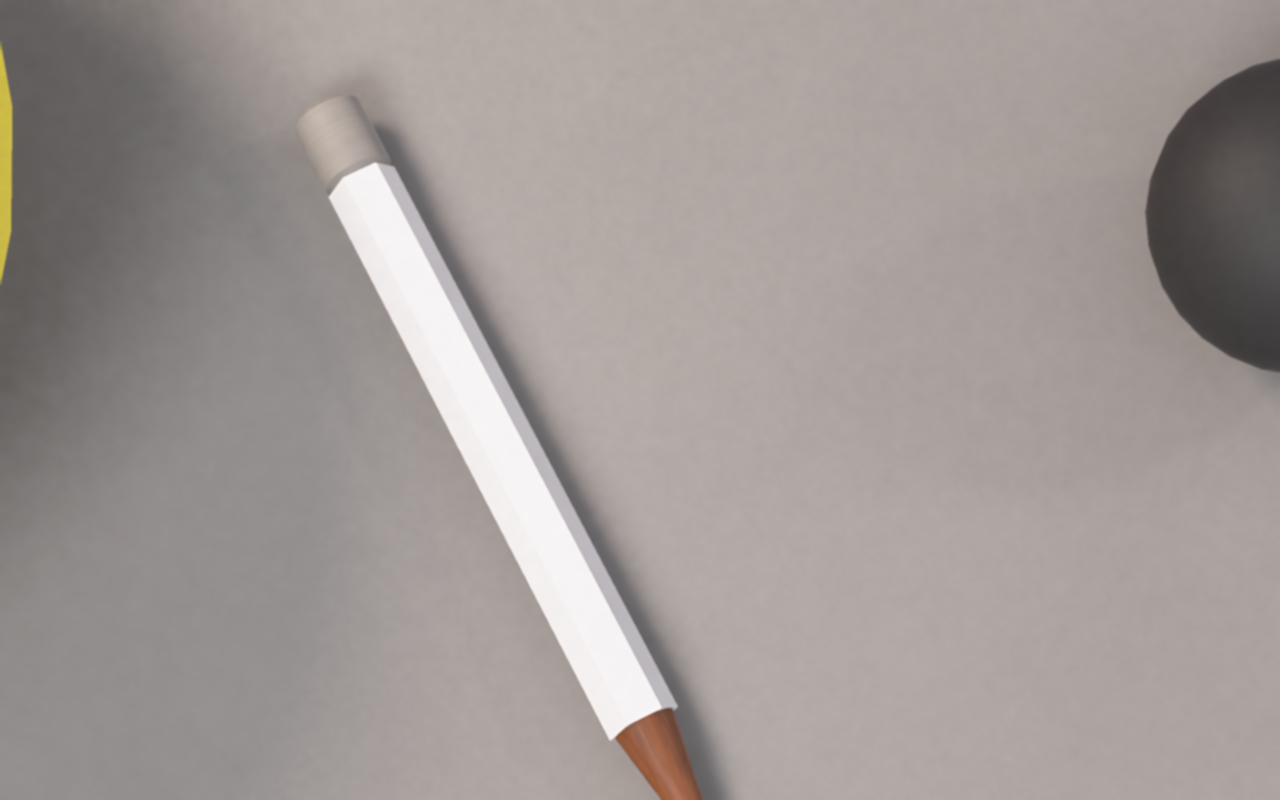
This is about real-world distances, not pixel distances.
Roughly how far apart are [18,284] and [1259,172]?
0.171m

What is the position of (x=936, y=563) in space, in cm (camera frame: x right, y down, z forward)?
(4.0, 2.2, 48.6)

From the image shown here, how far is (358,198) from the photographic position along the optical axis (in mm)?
492

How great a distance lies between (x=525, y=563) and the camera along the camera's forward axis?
0.479 m

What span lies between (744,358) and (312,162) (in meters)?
0.066

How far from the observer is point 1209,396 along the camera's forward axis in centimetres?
49.4

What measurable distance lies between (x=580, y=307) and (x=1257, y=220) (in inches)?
3.78

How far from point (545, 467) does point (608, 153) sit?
0.163 feet

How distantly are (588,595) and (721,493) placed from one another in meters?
0.027

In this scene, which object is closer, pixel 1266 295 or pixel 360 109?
pixel 1266 295

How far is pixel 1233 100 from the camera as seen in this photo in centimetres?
46.9

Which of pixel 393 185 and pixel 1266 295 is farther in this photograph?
pixel 393 185

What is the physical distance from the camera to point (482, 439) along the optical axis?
1.579ft

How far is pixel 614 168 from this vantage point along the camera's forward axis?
504mm

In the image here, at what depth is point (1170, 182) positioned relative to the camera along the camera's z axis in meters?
0.471

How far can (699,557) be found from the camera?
1.595 feet

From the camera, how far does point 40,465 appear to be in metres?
0.489

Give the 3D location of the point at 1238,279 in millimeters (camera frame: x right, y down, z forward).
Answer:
(78, -16, 464)

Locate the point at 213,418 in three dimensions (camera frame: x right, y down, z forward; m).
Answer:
(-0.059, 0.003, 0.492)
